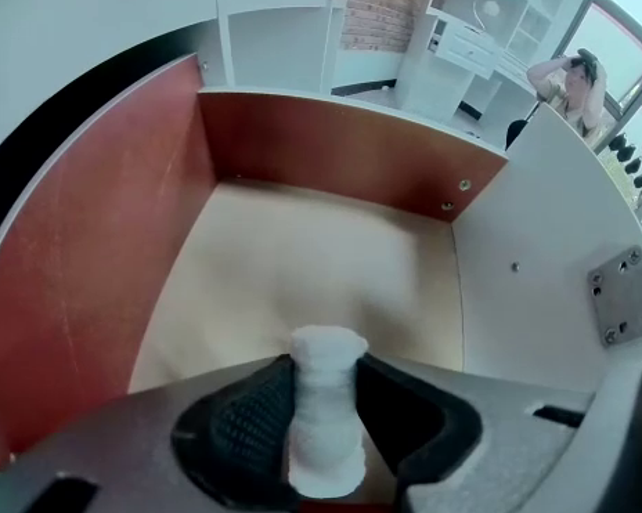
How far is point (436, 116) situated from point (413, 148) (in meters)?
1.843

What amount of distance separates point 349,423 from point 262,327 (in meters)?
0.094

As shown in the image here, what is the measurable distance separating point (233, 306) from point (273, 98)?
0.168 m

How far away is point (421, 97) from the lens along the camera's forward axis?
1276 millimetres

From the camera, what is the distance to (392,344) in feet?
0.523

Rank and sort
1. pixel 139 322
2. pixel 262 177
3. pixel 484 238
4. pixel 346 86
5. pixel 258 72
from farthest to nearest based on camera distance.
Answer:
pixel 346 86 → pixel 258 72 → pixel 262 177 → pixel 484 238 → pixel 139 322

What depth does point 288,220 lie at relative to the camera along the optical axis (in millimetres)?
200

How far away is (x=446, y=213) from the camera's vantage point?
213 mm

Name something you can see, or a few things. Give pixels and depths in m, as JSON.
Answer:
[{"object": "desk drawer", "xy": [320, 248], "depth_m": 0.191}]

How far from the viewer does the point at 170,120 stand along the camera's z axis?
0.394ft

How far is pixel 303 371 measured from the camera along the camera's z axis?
0.091 m

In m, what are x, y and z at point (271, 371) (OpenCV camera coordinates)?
(-0.020, 0.047, 0.079)

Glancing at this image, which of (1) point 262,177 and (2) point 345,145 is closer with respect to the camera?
(2) point 345,145

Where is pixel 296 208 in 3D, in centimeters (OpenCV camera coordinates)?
(-2.4, -4.9, 20.8)

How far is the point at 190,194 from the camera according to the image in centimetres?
17.0

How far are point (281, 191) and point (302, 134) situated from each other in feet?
0.219

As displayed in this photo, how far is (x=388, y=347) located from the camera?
0.519 ft

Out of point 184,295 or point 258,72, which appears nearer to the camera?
point 184,295
